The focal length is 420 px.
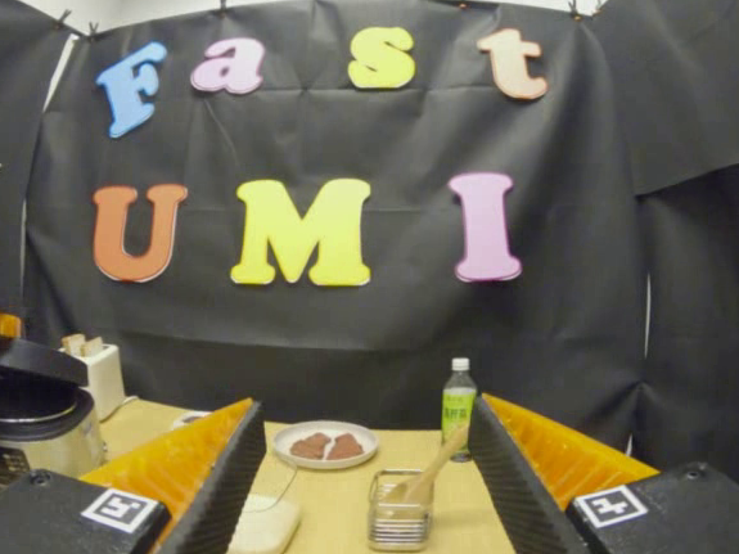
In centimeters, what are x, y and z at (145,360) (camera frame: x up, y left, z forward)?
(-27.5, 61.4, 100.0)

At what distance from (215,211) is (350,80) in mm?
579

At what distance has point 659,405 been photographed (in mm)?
838

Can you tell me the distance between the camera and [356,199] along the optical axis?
41.39 inches

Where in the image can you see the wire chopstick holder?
[401,517]

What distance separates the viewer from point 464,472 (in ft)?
2.144

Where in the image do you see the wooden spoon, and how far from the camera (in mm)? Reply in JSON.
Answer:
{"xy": [432, 471], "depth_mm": 443}

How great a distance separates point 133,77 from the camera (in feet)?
3.475

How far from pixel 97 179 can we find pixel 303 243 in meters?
0.724

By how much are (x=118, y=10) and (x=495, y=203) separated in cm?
230.4

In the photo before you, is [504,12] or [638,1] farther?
[504,12]

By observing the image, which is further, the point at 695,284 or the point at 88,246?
the point at 88,246

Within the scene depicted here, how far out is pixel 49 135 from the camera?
3.352 feet

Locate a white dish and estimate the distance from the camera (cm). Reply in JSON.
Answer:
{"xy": [264, 528], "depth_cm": 41.3}

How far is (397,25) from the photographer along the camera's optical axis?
107.0 centimetres

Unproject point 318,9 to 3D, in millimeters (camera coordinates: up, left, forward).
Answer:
(988, 167, 1074)

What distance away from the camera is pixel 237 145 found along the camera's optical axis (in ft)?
3.480

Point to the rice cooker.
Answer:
(23, 422)

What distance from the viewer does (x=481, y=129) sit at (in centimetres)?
103.2

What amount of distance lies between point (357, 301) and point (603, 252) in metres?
0.665
